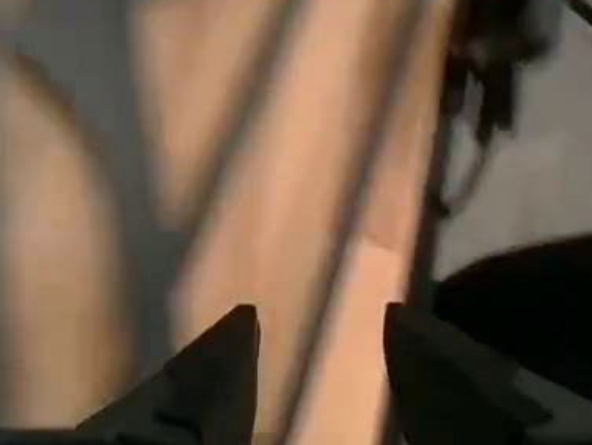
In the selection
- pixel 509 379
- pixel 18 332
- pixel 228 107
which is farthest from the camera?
pixel 228 107

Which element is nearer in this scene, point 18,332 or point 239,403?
point 239,403

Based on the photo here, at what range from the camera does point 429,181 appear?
0.939 ft

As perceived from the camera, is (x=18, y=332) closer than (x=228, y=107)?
Yes

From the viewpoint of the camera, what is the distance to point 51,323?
16.7 cm

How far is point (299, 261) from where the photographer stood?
0.758 feet

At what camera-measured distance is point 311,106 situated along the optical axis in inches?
9.56

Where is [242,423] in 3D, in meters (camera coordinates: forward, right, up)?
(0.083, -0.009, -0.033)

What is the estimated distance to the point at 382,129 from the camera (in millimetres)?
268

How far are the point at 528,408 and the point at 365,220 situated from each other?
19.6 centimetres

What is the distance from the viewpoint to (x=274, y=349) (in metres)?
0.220

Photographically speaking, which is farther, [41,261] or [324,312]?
[324,312]

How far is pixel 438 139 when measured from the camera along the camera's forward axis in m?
0.293

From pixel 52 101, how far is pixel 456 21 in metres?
0.237

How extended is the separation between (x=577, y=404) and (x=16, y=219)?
163 millimetres

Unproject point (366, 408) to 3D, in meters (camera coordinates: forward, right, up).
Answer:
(0.249, 0.035, -0.092)

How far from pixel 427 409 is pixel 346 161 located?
179mm

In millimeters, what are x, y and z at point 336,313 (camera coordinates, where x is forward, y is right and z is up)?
(242, 19, -44)

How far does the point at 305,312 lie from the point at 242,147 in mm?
79

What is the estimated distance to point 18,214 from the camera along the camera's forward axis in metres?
0.164

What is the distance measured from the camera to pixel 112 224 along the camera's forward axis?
183 millimetres

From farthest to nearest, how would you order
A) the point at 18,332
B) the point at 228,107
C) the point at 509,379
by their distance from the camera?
the point at 228,107 → the point at 18,332 → the point at 509,379

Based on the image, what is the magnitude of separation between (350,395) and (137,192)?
13.9 centimetres
